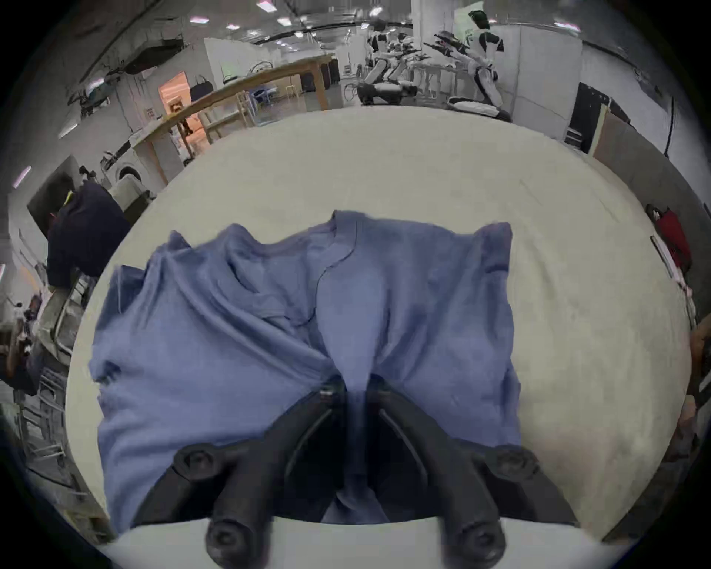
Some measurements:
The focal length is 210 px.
Compared with pixel <275, 313>, pixel <431, 119> is farther from the lens by 33 cm.
Of pixel <334, 103> and pixel <264, 191>, nearest the camera position is pixel <264, 191>.
Between pixel <208, 334> and pixel <457, 230>, the one that lies farther from the camera is pixel <457, 230>.
Judging by eye, pixel <233, 326> is 13 cm from the camera.
Measured in 3D, the distance from pixel <264, 191> to pixel <275, 313> is 22 cm.
